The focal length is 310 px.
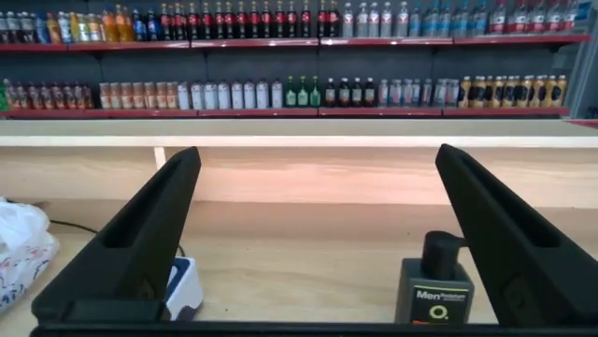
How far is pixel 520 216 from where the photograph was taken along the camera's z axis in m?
0.086

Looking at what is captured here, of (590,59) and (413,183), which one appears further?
(590,59)

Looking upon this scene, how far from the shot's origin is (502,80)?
1819mm

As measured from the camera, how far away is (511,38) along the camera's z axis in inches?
67.33

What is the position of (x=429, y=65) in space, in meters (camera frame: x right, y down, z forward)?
(0.867, -0.684, 1.985)

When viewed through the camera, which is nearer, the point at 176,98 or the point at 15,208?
the point at 15,208

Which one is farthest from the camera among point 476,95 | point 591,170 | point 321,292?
point 476,95

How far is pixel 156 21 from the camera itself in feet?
6.188

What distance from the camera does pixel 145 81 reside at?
212.8 centimetres

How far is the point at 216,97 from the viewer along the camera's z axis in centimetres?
200.8

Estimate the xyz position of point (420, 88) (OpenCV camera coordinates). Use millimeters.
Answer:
(776, -518, 1915)

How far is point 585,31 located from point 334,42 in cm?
140.7

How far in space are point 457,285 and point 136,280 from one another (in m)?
0.309

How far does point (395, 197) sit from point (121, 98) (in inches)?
79.26

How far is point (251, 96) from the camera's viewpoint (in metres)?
2.002

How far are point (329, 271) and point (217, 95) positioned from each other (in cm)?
179.7

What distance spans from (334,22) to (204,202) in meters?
1.572

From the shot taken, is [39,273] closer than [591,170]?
Yes

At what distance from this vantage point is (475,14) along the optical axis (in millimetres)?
1719

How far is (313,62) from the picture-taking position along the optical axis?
79.92 inches

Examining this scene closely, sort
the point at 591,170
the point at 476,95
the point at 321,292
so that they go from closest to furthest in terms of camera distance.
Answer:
the point at 321,292 < the point at 591,170 < the point at 476,95

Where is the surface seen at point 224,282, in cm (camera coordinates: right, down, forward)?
(-9.5, 14.8, 40.6)

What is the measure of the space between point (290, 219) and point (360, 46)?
1.704 metres
